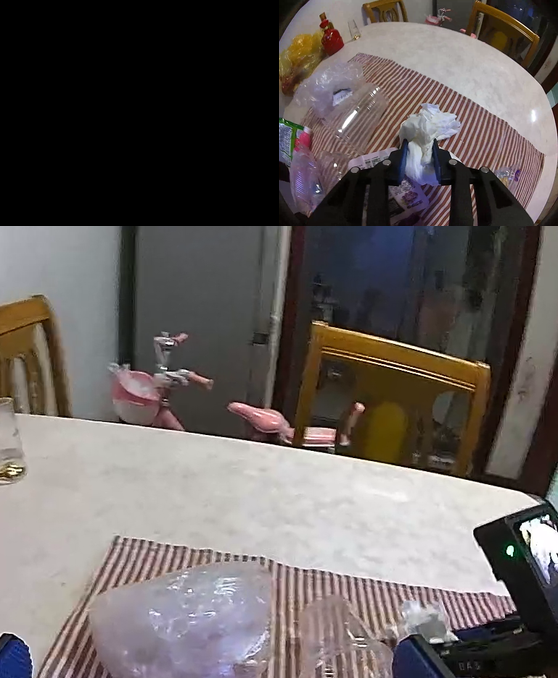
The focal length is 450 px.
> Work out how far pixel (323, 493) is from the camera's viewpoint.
The camera's distance to pixel (323, 493) comes out to 63.2 cm.
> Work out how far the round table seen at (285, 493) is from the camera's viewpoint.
The camera's distance to the round table seen at (285, 493) comes out to 61.8 cm.
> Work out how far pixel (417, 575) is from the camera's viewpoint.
The camera's distance to pixel (417, 575) comes out to 49.3 cm.
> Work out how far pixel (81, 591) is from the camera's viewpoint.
The camera's distance to pixel (81, 591) comes out to 37.7 cm.
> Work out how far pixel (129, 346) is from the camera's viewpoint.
The camera's distance to pixel (129, 346) comes out to 191.3 cm.
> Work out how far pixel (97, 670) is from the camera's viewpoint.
The camera's distance to pixel (97, 670) comes out to 29.8 cm.
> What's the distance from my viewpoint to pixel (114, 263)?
The range from the camera to pixel (114, 263) is 164.5 cm.
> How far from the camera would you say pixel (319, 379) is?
The camera depth at pixel (319, 379) is 94.8 cm.
